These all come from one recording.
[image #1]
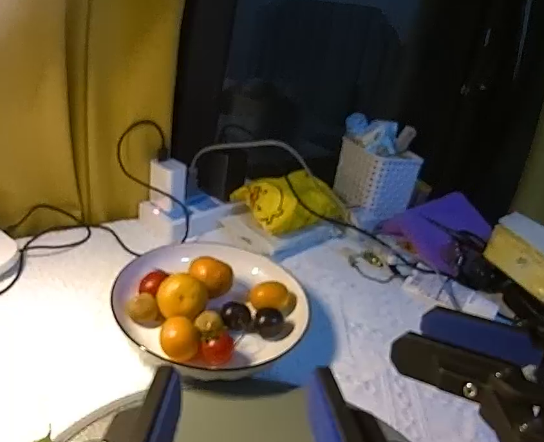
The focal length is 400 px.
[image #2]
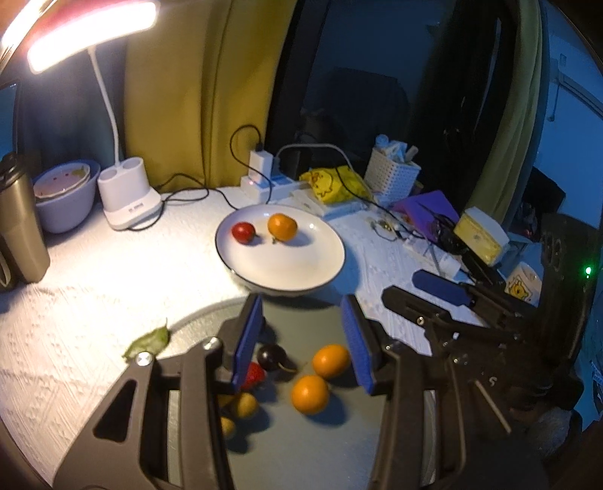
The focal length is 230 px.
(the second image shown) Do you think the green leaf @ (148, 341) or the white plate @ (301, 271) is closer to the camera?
The closer one is the green leaf.
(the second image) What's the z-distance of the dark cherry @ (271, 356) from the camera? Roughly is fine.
185mm or so.
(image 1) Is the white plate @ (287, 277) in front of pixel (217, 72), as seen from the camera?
yep
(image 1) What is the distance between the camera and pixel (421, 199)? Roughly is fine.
I'd say 621mm.
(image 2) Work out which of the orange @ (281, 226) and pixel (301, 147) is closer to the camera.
The nearer one is the orange @ (281, 226).
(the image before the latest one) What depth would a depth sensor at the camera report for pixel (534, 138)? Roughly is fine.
Pixel (534, 138) sits about 851mm away.
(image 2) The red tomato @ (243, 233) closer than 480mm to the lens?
yep
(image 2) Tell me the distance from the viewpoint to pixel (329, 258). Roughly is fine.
Roughly 324mm from the viewpoint.
